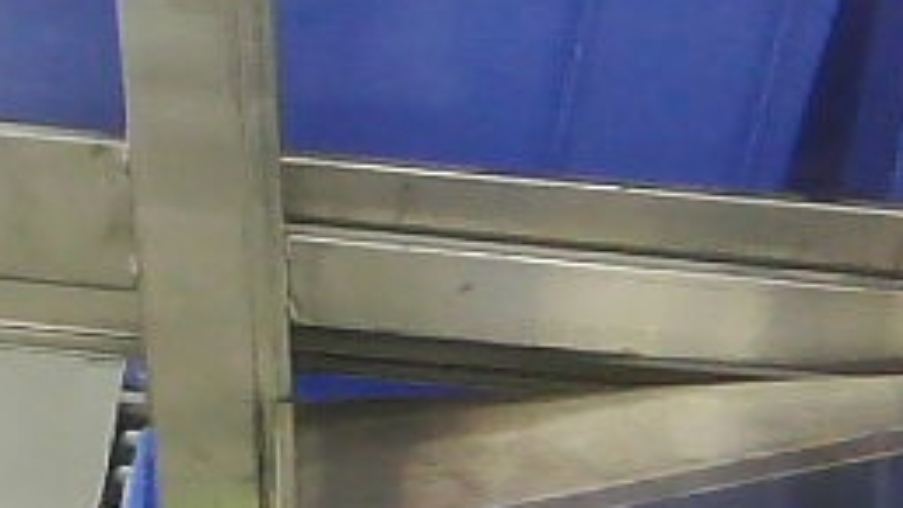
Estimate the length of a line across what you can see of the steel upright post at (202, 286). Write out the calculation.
Physical span ≈ 6.2 cm
Endpoints: (137, 291), (284, 282)
Span in pixels = √((284 − 137)² + (291 − 282)²) = 147 px
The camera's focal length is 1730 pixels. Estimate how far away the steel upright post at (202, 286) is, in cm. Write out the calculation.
Depth = focal length × physical span / span in pixels = 1730 × 6.2 / 147 = 73.0 cm
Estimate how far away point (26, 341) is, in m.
0.782
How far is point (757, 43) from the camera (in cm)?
83.7
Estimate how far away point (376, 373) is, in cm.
76.8
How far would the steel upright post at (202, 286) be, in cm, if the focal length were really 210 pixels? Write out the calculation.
Depth = focal length × physical span / span in pixels = 210 × 6.2 / 147 = 8.9 cm
